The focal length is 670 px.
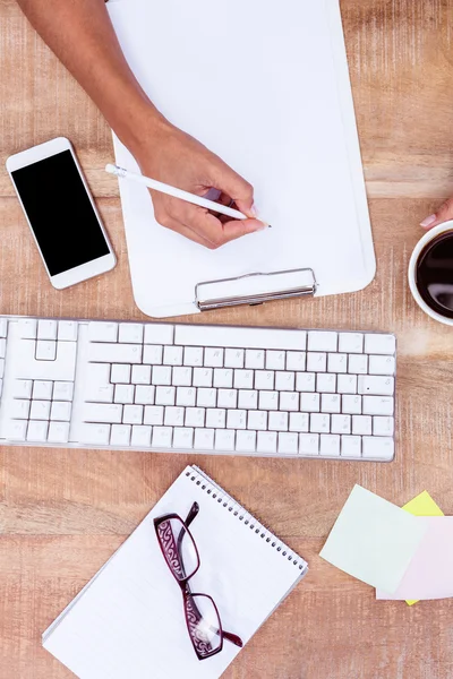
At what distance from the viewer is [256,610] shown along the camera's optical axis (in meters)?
0.83

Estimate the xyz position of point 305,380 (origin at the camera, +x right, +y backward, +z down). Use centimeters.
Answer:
(10, -82, 5)

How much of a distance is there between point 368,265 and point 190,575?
450mm

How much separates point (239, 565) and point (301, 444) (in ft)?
0.57

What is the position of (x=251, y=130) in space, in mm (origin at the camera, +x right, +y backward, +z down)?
(32, -839, -262)

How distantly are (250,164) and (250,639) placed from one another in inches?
23.6

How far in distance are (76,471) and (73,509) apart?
0.05m

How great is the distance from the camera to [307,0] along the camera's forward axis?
0.84 m

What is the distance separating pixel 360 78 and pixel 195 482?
56cm

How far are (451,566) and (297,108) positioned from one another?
608 millimetres

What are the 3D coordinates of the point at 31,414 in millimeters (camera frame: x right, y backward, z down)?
(-239, -817, 92)

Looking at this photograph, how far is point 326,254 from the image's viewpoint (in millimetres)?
840

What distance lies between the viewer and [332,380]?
32.3 inches

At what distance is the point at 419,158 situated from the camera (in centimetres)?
85

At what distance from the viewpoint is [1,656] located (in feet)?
2.76

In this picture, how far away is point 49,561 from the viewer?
85cm

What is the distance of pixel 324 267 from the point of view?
33.1 inches

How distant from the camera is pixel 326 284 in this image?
2.77 feet
